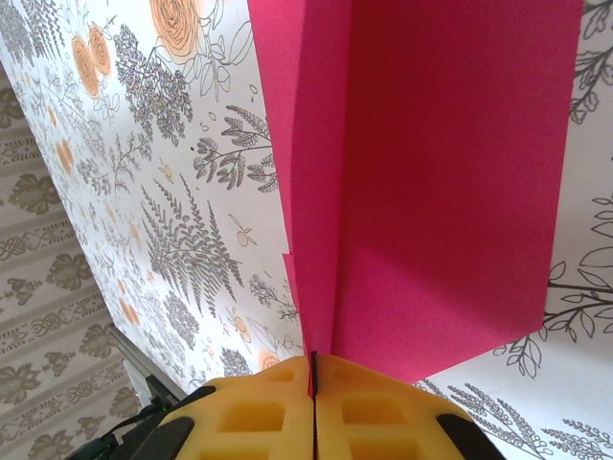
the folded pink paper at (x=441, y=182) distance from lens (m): 0.091
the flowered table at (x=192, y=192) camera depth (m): 0.206
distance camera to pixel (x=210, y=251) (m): 0.217
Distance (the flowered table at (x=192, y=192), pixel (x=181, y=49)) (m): 0.074
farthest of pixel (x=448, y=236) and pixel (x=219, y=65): pixel (x=219, y=65)
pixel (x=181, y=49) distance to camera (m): 0.161
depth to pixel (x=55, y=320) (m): 0.639
